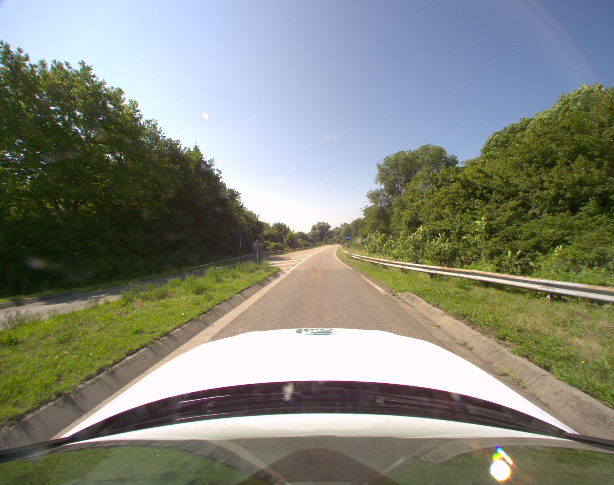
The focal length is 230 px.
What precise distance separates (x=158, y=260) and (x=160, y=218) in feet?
15.1

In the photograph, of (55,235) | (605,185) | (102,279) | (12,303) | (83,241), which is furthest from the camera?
(83,241)

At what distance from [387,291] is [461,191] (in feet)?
37.1

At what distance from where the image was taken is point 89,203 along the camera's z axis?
50.5ft

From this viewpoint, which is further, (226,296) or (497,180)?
(497,180)

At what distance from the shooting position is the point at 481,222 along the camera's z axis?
10.3m

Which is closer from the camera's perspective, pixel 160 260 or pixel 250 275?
pixel 250 275

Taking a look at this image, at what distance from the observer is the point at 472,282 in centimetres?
825

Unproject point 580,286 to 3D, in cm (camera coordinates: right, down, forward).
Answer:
(606, 101, 517)

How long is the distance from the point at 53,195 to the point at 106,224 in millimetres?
4642

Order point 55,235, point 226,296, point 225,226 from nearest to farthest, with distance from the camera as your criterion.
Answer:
1. point 226,296
2. point 55,235
3. point 225,226

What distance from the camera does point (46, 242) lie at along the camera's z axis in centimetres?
1270

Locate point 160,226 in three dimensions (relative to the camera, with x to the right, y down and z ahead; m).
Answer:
(-13.34, -1.23, 20.30)

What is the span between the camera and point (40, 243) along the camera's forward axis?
11909 mm

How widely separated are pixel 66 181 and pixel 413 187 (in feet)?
83.9

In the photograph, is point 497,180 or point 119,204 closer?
point 497,180

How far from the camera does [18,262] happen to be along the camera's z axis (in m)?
10.5

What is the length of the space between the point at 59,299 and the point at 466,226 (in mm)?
18190

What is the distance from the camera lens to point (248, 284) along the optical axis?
7437 mm

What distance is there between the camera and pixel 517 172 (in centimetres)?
1293

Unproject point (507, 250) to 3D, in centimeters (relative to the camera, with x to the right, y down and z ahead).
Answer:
(884, 42, 1034)

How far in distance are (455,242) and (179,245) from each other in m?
23.7

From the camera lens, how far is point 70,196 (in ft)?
41.6
